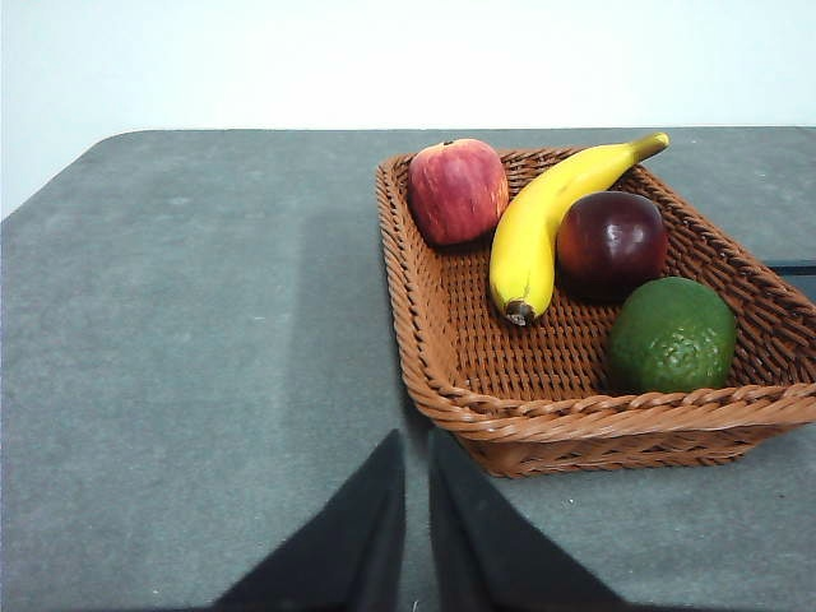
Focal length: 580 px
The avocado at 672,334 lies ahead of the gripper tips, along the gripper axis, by 13.6 centimeters.
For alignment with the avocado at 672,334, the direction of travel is right.
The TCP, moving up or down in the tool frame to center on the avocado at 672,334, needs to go 3.3 centimeters down.
